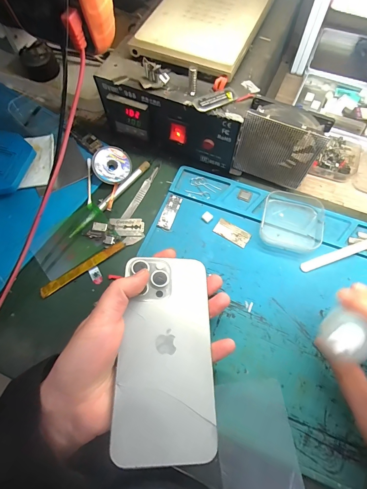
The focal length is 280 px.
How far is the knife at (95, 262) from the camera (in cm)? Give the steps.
Edges: (42, 298), (143, 235)
Physical size parallel to the image plane: about 12.6 cm
Size in pixels = sqrt((143 - 42)^2 + (298 - 235)^2) = 119 px
Distance = focal length * physical size / size in pixels = 280 * 12.6 / 119 = 29.6 cm
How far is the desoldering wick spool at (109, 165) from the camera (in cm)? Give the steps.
Edges: (91, 165), (132, 165)
Physical size parallel to the image plane: about 4.9 cm
Size in pixels = 132 - 91 = 41 px
Distance = focal length * physical size / size in pixels = 280 * 4.9 / 41 = 33.5 cm
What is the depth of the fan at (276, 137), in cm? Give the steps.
Edges: (240, 129), (319, 155)
Physical size parallel to the image plane: about 8.9 cm
Size in pixels = sqrt((319 - 240)^2 + (155 - 129)^2) = 83 px
Distance = focal length * physical size / size in pixels = 280 * 8.9 / 83 = 30.0 cm
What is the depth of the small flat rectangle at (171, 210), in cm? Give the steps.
Edges: (177, 195), (162, 229)
Physical size parallel to the image plane: about 4.2 cm
Size in pixels = sqrt((177 - 162)^2 + (229 - 195)^2) = 37 px
Distance = focal length * physical size / size in pixels = 280 * 4.2 / 37 = 31.8 cm
